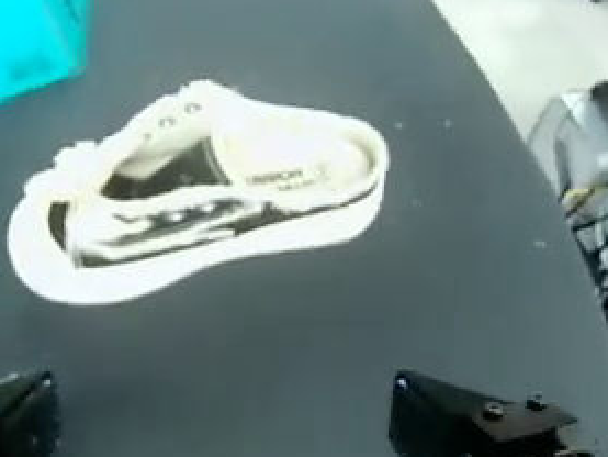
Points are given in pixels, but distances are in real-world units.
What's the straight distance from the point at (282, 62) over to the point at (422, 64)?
Approx. 13 centimetres.
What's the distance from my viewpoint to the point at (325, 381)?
Approx. 27 centimetres.
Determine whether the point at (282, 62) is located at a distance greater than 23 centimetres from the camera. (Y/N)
Y.
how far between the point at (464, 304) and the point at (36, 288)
Approx. 29 centimetres.
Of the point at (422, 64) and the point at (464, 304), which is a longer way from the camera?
The point at (422, 64).
